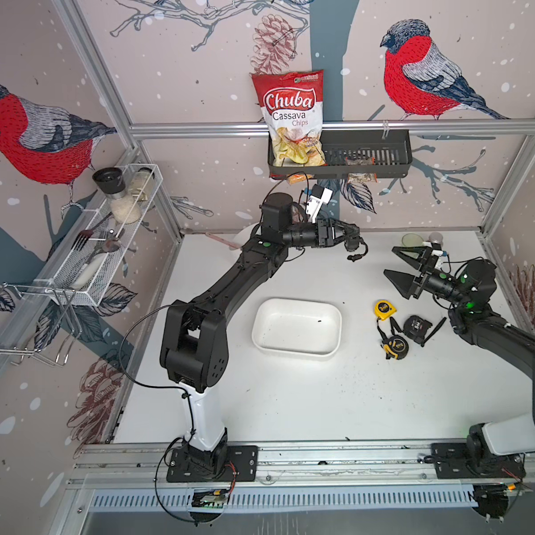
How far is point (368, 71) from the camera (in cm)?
87.3
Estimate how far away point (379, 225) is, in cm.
125.9
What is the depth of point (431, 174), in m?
1.13
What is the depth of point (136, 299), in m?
1.01
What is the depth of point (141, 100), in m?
0.91
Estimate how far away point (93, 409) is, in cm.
81.2
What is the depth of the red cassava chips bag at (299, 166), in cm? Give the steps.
Endpoints: (273, 166), (325, 166)
True size ≈ 14.6 cm
Size in the image = 325 − 273 = 52 px
Focal length ≈ 320 px
Distance from the camera = focal length × true size ÷ size in the image = 320 × 14.6 ÷ 52 = 89.8 cm
